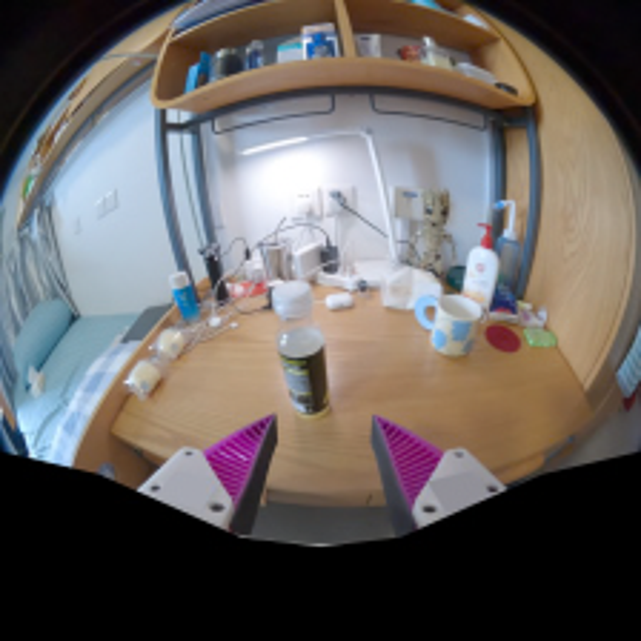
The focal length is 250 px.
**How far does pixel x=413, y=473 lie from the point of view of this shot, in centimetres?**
8 centimetres

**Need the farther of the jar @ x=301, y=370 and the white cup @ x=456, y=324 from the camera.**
the white cup

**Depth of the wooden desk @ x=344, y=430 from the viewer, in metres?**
0.29 metres

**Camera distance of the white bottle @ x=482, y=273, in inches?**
18 inches

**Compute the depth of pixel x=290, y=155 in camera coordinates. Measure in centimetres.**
56 centimetres

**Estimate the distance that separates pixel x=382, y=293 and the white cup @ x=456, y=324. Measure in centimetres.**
22 centimetres

